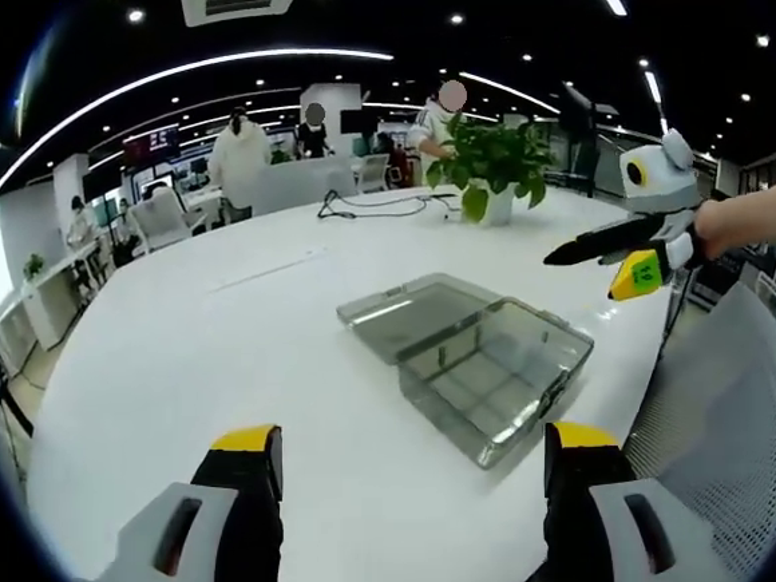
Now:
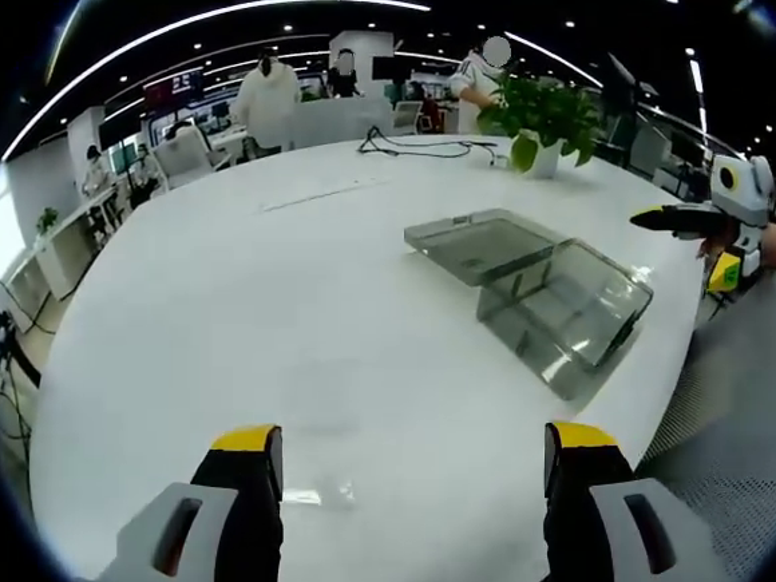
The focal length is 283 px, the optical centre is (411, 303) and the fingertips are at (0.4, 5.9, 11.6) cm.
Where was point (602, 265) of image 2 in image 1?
[538, 321]
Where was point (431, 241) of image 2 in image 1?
[361, 319]
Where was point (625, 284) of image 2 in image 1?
[562, 336]
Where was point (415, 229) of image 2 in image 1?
[347, 307]
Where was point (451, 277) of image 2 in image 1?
[375, 357]
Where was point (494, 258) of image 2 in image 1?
[417, 333]
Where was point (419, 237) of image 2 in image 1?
[350, 316]
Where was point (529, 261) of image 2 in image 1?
[447, 334]
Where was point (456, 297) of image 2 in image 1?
[385, 375]
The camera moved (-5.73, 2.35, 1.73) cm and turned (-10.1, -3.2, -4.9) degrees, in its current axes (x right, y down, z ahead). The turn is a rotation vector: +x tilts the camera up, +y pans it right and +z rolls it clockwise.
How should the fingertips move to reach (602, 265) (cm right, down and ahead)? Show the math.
In image 1: (538, 321)
Lens distortion: too large to triangulate
Depth ≈ 25.7 cm
Right of the camera ≈ 21.0 cm
Down from the camera ≈ -4.1 cm
From the fingertips = (right, down, depth) - fingertips = (21.0, -4.1, 25.7) - (0.4, 5.9, 11.6) = (20.6, -10.0, 14.1) cm
Would the fingertips close on that exact spot? no
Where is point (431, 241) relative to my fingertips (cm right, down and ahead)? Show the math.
In image 1: (361, 319)
Lens distortion: small
Without the rotation = (361, 319) rotated by (10.1, 3.2, 4.9) degrees = (378, 265)
Disparity in x = 378 - 431 = -53 px
Pixels from centre = 378 - 411 = -33 px
Depth = (focal length × move right - pixels from centre × move ahead) / disparity = (283 × (-5.73) - (-33) × 1.73) / (-53) = (-1621.59 - (-57.09)) / (-53) = -1564.5 / (-53) = 29.5 cm
Right of the camera = (x - centre x) × depth / focal length = (431 - 411) × 29.5 / 283 = 2.1 cm
Down from the camera = (y - centre y) × depth / focal length = (241 - 303) × 29.5 / 283 = -6.5 cm
From the fingertips = (right, down, depth) - fingertips = (2.1, -6.5, 29.5) - (0.4, 5.9, 11.6) = (1.7, -12.4, 17.9) cm
Would the fingertips close on that exact spot? no
